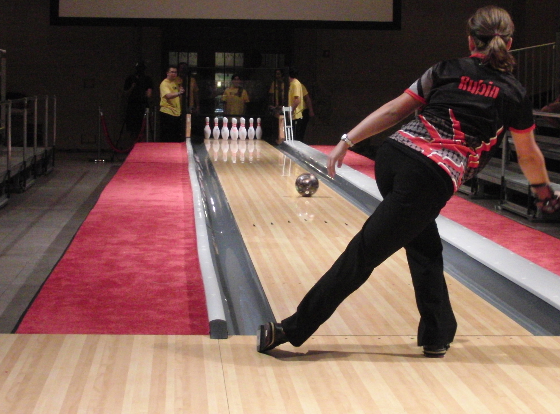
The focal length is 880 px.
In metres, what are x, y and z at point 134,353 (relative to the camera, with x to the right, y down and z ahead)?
(-0.45, 0.45, 2.70)

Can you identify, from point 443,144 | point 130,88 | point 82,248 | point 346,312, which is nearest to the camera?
point 443,144

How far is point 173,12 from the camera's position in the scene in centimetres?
1086

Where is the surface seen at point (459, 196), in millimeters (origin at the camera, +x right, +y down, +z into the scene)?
(1683, -96, 8192)

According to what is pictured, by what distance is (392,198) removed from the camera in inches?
99.3

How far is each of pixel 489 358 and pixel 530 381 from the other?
0.23 m

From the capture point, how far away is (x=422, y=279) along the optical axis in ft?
8.67

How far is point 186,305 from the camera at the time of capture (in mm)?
3844

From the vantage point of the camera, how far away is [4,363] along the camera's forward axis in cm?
259

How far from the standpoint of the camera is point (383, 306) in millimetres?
3677

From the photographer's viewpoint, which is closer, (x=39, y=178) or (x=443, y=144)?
(x=443, y=144)

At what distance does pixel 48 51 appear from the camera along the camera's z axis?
14.1 meters

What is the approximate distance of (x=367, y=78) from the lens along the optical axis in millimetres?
14555

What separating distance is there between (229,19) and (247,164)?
250cm

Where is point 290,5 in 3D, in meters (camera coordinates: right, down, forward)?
(0.13, -2.53, 10.94)

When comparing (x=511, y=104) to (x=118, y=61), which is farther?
(x=118, y=61)

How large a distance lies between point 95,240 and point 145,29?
971 centimetres

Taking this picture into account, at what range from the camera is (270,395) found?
2.37 metres

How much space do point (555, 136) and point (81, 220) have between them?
17.3 feet

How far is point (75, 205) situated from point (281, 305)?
458 cm

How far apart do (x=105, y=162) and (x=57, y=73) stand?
8.53ft

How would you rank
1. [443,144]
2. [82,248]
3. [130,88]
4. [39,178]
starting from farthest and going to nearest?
[130,88]
[39,178]
[82,248]
[443,144]

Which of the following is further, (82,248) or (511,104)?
(82,248)
